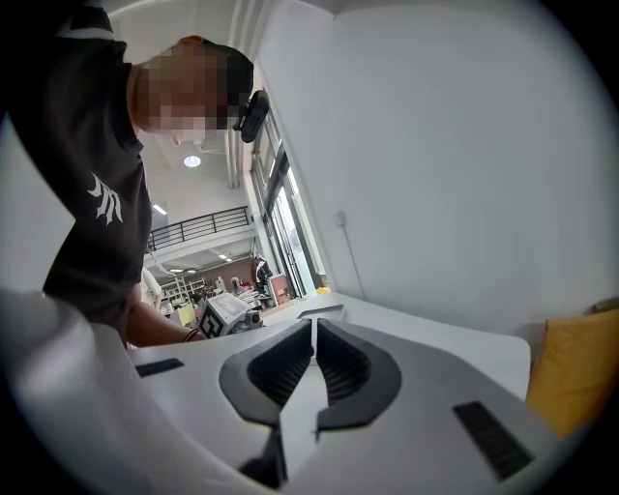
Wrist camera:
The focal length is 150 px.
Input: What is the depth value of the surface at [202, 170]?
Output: 5.35 m
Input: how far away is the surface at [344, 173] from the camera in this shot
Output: 0.82 m
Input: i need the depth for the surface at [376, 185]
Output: 0.66 m
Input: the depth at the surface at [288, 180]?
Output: 2.48 m
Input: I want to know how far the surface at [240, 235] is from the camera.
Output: 6.06 m
